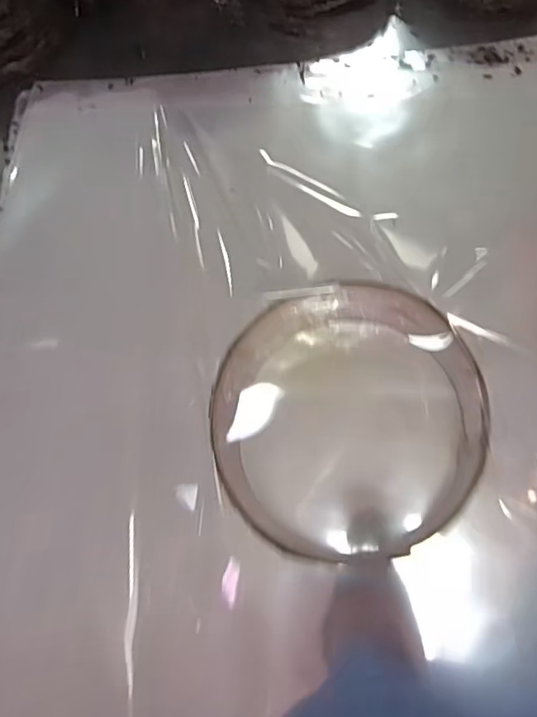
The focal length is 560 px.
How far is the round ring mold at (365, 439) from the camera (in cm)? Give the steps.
Endpoints: (209, 421), (489, 421)
Physical size: about 22.5 cm
Size in the image = 489 - 209 = 280 px
Distance from the camera = focal length * physical size / size in the image = 560 * 22.5 / 280 = 45.0 cm
